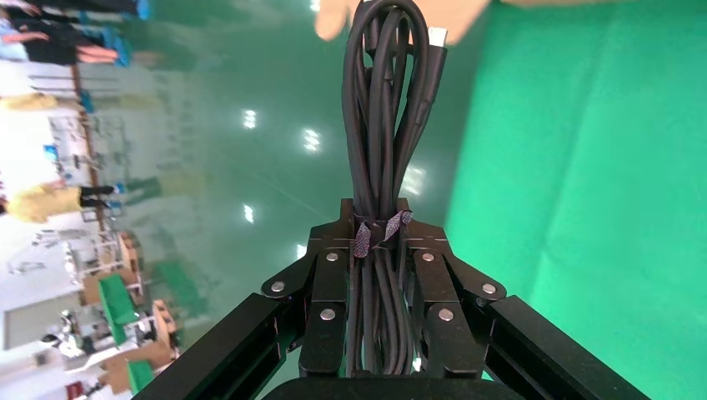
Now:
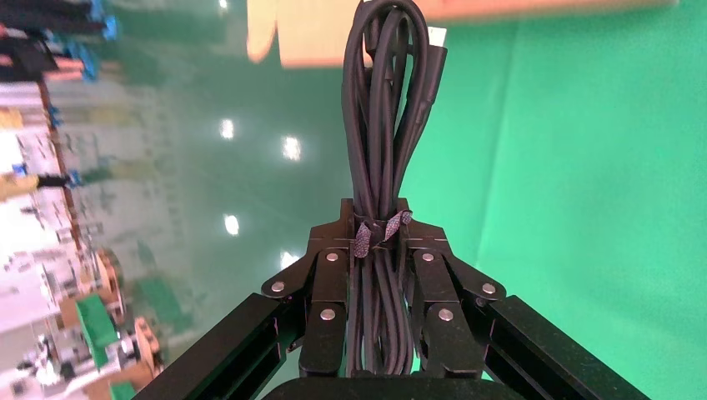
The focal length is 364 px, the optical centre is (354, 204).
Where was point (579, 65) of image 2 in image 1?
[685, 47]
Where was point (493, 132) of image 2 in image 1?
[575, 117]
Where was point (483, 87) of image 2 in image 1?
[568, 71]
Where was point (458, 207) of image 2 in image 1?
[527, 195]
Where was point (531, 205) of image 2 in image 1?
[612, 194]
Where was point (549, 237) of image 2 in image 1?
[629, 228]
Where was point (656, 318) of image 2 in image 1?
out of view
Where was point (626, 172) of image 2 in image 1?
out of view
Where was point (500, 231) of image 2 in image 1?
[573, 220]
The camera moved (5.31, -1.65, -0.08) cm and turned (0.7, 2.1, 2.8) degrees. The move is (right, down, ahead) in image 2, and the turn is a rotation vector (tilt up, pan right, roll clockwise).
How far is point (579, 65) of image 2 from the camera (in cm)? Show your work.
In image 1: (685, 47)
Lens distortion: small
Corrected for the turn = (685, 47) rotated by (-0.7, -2.1, -2.8) degrees = (652, 42)
Shift in x = 652 - 579 = 73 px
Pixels from centre = 652 - 354 = 298 px
Depth = (focal length * move right - pixels from centre * move ahead) / shift = (364 * 5.31 - 298 * (-0.08)) / 73 = (1932.84 - (-23.84)) / 73 = 1956.68 / 73 = 26.8 cm
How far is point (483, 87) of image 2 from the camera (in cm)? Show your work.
In image 1: (568, 71)
Lens distortion: small
Corrected for the turn = (568, 71) rotated by (-0.7, -2.1, -2.8) degrees = (543, 69)
Shift in x = 543 - 483 = 60 px
Pixels from centre = 543 - 354 = 189 px
Depth = (focal length * move right - pixels from centre * move ahead) / shift = (364 * 5.31 - 189 * (-0.08)) / 60 = (1932.84 - (-15.12)) / 60 = 1947.96 / 60 = 32.5 cm
